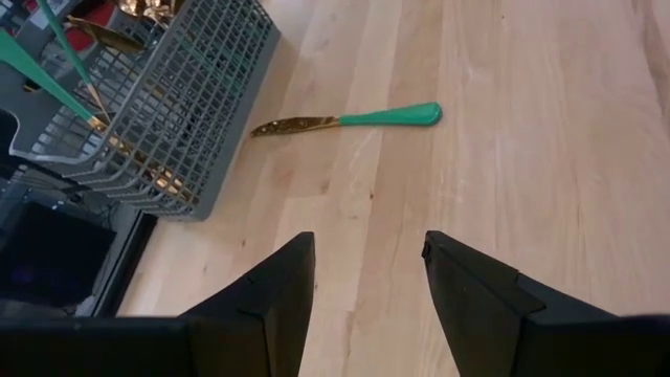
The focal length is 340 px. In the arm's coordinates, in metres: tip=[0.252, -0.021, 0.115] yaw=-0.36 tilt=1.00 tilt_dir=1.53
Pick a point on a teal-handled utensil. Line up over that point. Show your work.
Teal-handled utensil: pixel (422, 114)
Going straight down, the gripper lands at: (450, 327)
Gap right in the picture ≈ 0.009 m (measured in the arm's xy plane; from this camera angle, the point appears left of the landing spot)
Gap up in the picture ≈ 0.169 m
Picture right, in the arm's axes = (cos(yaw), sin(yaw)) = (cos(-0.36), sin(-0.36)) = (0.936, -0.352)
Picture up, in the arm's axes = (-sin(yaw), cos(yaw)) = (0.352, 0.936)
Move = gap right × picture right + gap up × picture up = 0.009 × (0.936, -0.352) + 0.169 × (0.352, 0.936) = (0.068, 0.155) m
Goal = tip + move = (0.252, -0.021) + (0.068, 0.155) = (0.320, 0.134) m
Distance to move = √(0.068² + 0.155²) = 0.169 m
Lined up before moving (within 0.02 m)? 0.169 ≥ 0.02, so no
